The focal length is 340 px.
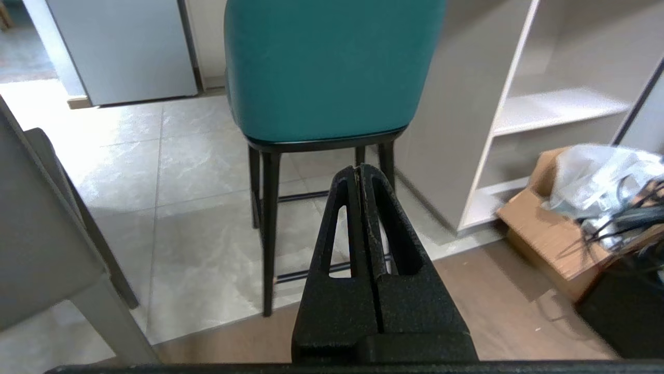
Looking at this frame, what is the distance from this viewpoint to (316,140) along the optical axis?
0.645 meters

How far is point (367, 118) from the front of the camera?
0.635 m

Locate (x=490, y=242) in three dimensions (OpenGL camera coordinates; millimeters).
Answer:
(559, -189, -1193)

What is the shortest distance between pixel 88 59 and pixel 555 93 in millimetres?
2264

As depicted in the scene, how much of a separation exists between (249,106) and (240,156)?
3.487 ft

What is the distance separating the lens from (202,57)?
6.935 feet

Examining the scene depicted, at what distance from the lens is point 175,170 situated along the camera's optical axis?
149.7 cm

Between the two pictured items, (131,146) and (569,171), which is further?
(131,146)

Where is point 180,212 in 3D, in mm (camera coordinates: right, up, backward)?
(-581, -87, -1272)

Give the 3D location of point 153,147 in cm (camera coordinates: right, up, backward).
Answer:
(-88.5, 20.9, -164.5)

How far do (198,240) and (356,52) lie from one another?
89.9cm

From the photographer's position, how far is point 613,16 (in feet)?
3.379

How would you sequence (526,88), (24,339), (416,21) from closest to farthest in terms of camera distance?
(416,21) < (24,339) < (526,88)

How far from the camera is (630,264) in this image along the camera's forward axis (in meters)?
0.807

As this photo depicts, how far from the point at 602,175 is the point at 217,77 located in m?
2.123

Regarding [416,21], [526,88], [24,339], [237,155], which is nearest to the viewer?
[416,21]

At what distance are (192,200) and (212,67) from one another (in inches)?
47.59

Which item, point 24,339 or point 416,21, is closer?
point 416,21

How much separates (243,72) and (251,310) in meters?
0.682

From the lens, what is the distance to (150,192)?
1.364m

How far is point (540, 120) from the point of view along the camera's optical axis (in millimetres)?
945

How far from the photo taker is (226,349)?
86.6 cm

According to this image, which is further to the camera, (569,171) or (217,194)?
(217,194)
